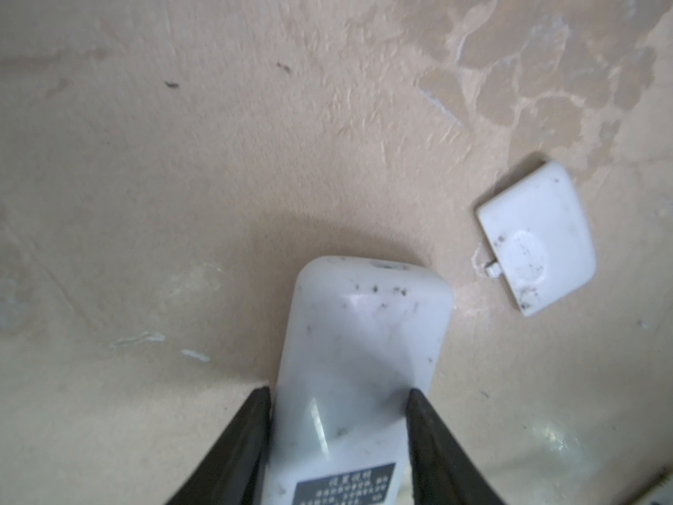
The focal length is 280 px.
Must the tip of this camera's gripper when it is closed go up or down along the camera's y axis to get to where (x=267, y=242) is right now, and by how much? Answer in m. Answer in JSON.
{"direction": "up", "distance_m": 0.051}

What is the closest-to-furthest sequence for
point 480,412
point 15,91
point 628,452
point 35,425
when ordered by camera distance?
point 15,91
point 35,425
point 480,412
point 628,452

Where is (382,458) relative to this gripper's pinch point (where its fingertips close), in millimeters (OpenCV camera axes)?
(16, 17, 2)

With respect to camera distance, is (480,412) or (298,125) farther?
(480,412)

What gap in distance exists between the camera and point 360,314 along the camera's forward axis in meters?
0.081

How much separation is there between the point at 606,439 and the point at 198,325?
0.654 feet

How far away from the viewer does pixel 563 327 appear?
4.81 inches

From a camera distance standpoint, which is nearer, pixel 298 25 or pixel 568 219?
pixel 298 25

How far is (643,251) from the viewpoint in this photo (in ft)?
0.386

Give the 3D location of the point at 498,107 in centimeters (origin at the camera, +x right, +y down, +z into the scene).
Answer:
(5.4, -4.6, 9.3)

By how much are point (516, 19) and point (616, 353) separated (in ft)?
0.457

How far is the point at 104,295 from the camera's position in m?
0.091

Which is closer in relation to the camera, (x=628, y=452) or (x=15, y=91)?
(x=15, y=91)

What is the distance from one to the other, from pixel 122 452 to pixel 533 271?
0.544 feet

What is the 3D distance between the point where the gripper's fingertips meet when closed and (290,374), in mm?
23

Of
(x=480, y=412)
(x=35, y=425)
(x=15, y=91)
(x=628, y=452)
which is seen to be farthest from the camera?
(x=628, y=452)

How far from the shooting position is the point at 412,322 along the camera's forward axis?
87 mm

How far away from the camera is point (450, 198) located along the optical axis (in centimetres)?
9.9

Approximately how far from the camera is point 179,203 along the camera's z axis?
0.087 m

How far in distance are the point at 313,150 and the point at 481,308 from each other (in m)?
0.086

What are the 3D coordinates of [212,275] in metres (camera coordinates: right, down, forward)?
(-0.041, 0.007, 0.094)

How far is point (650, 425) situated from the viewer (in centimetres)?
14.7

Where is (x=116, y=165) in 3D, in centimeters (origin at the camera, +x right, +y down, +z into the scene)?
(-6.4, -2.4, 8.1)

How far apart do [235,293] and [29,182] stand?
6.4 cm

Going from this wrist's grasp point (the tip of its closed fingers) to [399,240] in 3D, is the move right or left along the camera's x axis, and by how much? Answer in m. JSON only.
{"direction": "right", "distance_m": 0.023}

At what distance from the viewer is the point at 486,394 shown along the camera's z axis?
0.125m
